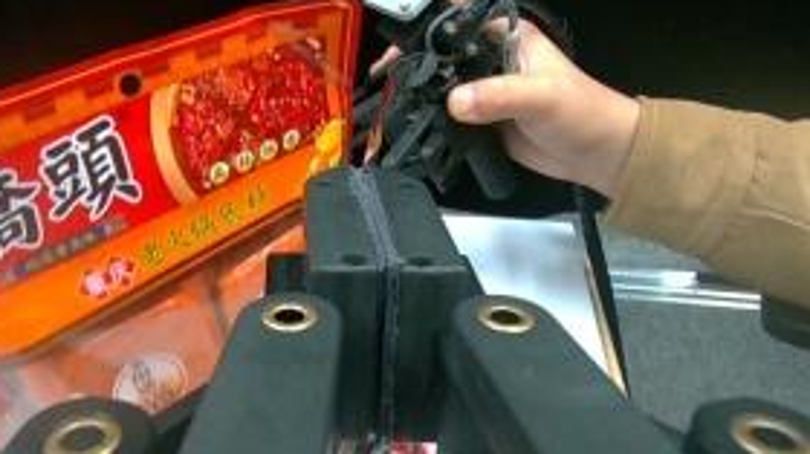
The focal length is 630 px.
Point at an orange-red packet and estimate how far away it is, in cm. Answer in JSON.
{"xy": [111, 169], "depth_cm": 21.8}
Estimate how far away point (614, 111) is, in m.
0.38
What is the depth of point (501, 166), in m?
0.42
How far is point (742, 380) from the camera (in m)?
1.22
